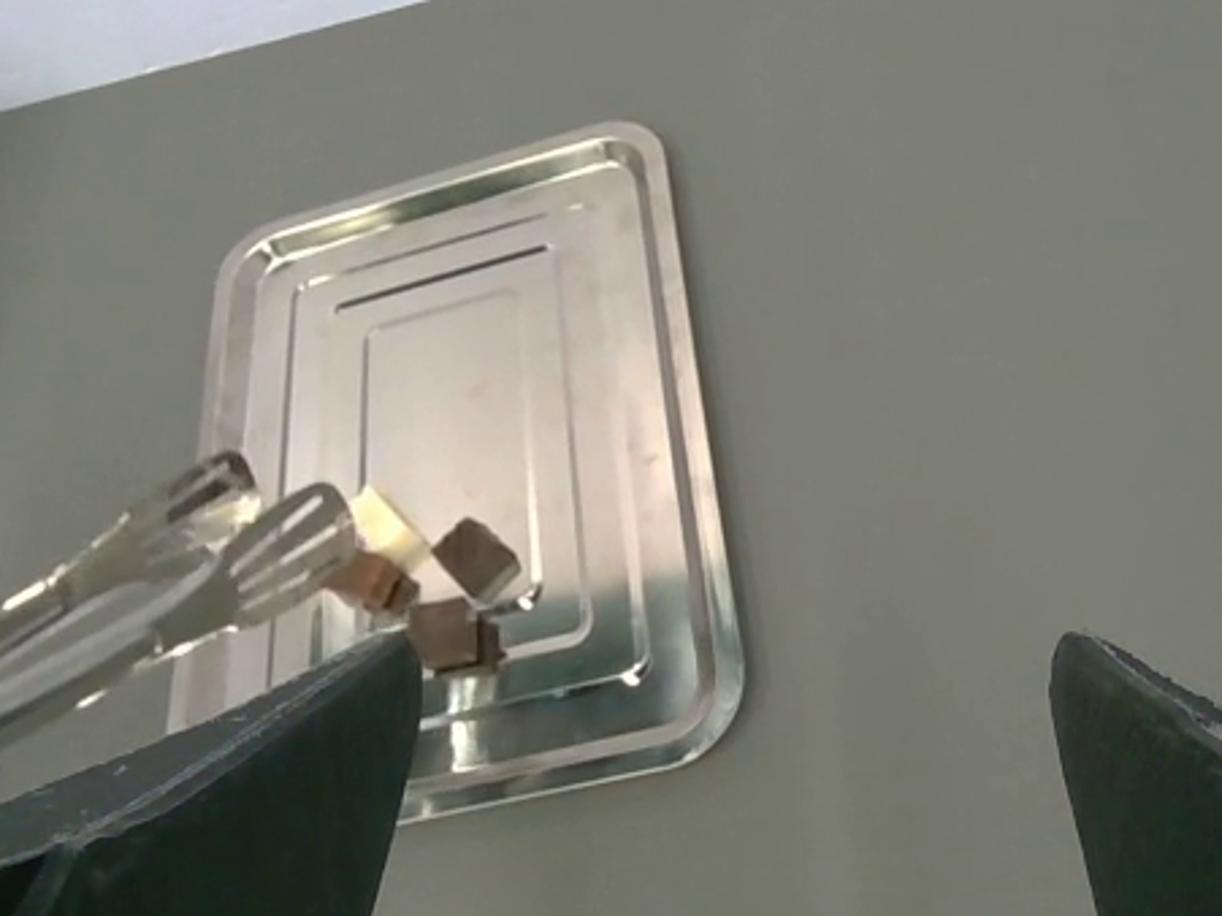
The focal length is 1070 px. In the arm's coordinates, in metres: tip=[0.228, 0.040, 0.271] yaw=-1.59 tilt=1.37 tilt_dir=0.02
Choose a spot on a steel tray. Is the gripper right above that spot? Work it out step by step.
Steel tray: at (461, 340)
Going straight down, the gripper lands at: (906, 911)
Error right in the picture ≈ -0.203 m
Error up in the picture ≈ 0.277 m
Picture right, in the arm's axes = (cos(yaw), sin(yaw)) = (cos(-1.59), sin(-1.59)) = (-0.019, -1.000)
Picture up, in the arm's axes = (-sin(yaw), cos(yaw)) = (1.000, -0.019)
Move = error right × picture right + error up × picture up = -0.203 × (-0.019, -1.000) + 0.277 × (1.000, -0.019) = (0.281, 0.198) m
New position = tip + move = (0.228, 0.040) + (0.281, 0.198) = (0.509, 0.238) m
Distance to move = √(0.281² + 0.198²) = 0.344 m
Lined up (within 0.02 m)? 0.344 ≥ 0.02, so no
